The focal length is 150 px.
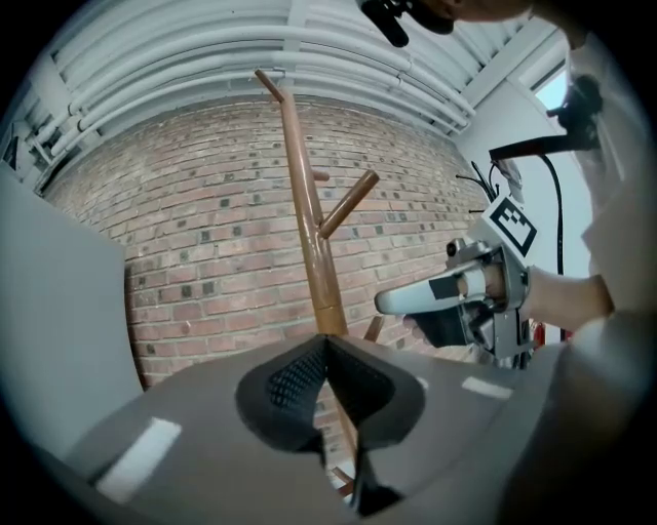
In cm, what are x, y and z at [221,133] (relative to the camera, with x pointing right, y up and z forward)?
(-51.0, 62.3, 53.5)

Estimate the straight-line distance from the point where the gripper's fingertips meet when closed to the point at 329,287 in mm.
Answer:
59

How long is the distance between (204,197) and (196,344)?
1.673 feet

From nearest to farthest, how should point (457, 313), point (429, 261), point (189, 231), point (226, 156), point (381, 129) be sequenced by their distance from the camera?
point (457, 313), point (189, 231), point (226, 156), point (429, 261), point (381, 129)

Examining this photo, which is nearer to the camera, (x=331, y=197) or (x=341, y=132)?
(x=331, y=197)

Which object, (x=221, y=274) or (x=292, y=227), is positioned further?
(x=292, y=227)

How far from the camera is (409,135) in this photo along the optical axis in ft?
3.026

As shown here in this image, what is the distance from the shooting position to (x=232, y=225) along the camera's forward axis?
18.62 inches

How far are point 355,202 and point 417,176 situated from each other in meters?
0.933

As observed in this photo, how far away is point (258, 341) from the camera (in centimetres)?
41.9

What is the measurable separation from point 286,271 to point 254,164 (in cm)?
46.5

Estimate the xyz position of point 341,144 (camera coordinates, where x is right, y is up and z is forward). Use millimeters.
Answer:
(79, 610, 686)

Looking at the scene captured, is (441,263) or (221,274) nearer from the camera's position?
(221,274)

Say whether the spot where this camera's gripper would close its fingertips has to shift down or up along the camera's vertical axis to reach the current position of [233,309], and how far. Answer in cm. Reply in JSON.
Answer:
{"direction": "down", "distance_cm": 9.3}

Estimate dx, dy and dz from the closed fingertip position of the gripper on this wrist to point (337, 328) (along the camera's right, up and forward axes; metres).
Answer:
(0.004, -0.018, 0.047)

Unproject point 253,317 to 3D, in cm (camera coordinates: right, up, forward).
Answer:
(-22.3, -17.1, 43.2)

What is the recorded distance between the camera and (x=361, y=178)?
15.4 cm

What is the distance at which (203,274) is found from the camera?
0.417 metres

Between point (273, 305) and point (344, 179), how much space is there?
22.74 inches

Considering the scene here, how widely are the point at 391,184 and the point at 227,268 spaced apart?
813 millimetres

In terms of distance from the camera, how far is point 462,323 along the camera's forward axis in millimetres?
138

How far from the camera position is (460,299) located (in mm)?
105

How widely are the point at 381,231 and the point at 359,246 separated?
132mm

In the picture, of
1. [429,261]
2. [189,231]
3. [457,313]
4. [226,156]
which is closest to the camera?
[457,313]

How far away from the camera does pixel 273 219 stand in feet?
1.684

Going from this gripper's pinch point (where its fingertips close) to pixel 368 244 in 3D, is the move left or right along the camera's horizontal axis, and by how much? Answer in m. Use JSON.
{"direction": "right", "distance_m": 0.155}

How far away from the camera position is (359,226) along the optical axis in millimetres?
595
